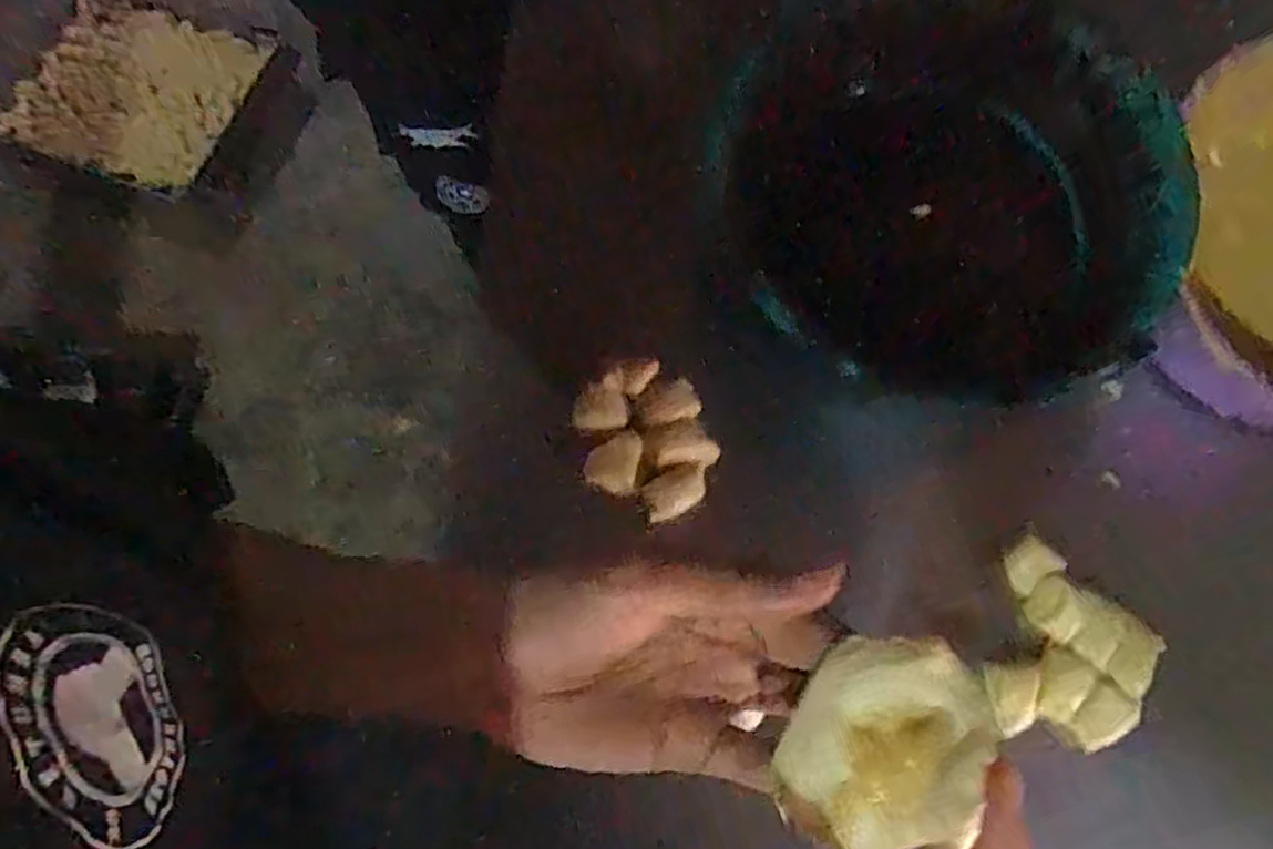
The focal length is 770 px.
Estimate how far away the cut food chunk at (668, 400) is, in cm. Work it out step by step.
Edge pixels: (634, 405), (702, 405)
True size ≈ 4.9 cm
Size in pixels = 702 − 634 = 68 px
Depth = focal length × true size / size in pixels = 770 × 4.9 / 68 = 55.5 cm
